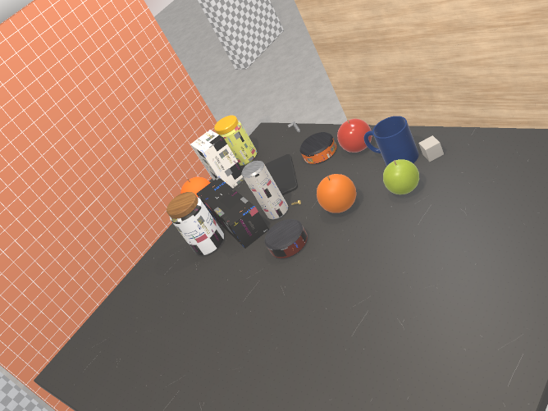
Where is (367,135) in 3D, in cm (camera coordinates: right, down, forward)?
(20.1, -15.0, 126.3)

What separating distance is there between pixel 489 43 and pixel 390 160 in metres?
0.488

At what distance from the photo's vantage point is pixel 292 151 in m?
1.482

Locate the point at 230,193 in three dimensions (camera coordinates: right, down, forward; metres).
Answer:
(-0.097, -0.028, 1.325)

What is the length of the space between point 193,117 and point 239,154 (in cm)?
31.9

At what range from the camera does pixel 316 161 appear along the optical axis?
1382mm

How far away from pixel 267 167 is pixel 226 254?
0.279 m

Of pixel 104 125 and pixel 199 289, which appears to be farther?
pixel 104 125

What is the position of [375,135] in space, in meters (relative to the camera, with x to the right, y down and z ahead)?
(0.210, -0.145, 1.218)

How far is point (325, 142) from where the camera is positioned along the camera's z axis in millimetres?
1380

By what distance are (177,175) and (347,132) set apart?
0.620 meters

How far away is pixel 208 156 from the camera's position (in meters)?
1.409

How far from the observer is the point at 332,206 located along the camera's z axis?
1185 mm

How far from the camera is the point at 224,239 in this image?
4.376ft

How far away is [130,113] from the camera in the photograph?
1.594 meters

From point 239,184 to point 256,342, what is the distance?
1.674 ft

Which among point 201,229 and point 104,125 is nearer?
point 201,229

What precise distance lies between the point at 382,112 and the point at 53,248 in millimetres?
1056

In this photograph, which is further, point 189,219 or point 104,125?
point 104,125

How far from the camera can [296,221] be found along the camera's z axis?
3.962 ft

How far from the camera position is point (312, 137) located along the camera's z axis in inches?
55.96
